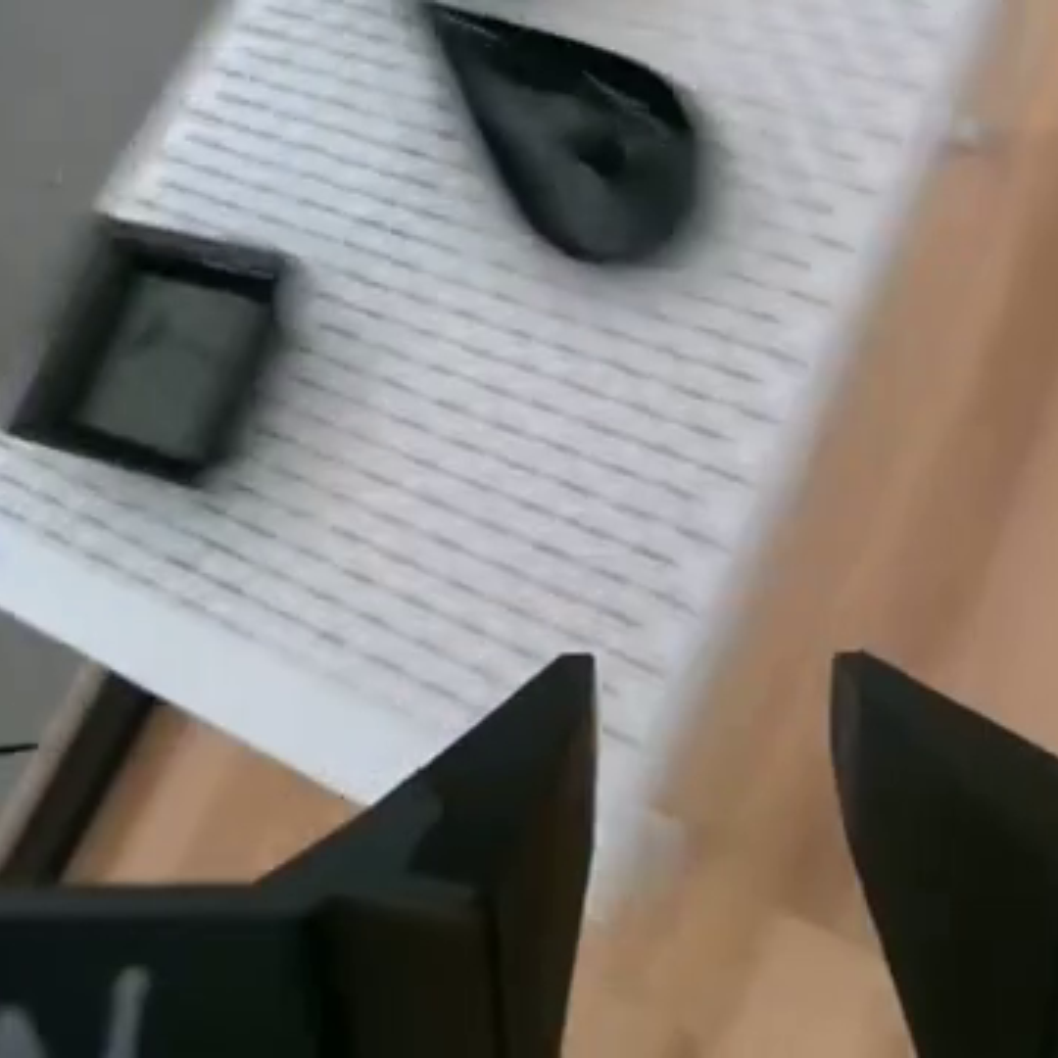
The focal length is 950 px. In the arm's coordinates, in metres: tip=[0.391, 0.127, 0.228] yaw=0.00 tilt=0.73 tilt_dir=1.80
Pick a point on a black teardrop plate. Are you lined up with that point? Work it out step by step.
Black teardrop plate: pixel (583, 119)
Going straight down, the gripper lands at: (801, 827)
Gap right in the image ~ -0.038 m
Gap up in the image ~ 0.159 m
Image right, in the arm's axes = (cos(yaw), sin(yaw)) = (cos(0.00), sin(0.00)) = (1.000, 0.000)
Image up, in the arm's axes = (-sin(yaw), cos(yaw)) = (0.000, 1.000)
Move = gap right * image right + gap up * image up = -0.038 * (1.000, 0.000) + 0.159 * (0.000, 1.000) = (-0.038, 0.159) m
Target = tip + move = (0.391, 0.127) + (-0.038, 0.159) = (0.353, 0.286) m
Distance to move = sqrt((-0.038)**2 + 0.159**2) = 0.163 m
Lined up (within 0.02 m)? 0.163 >= 0.02, so no
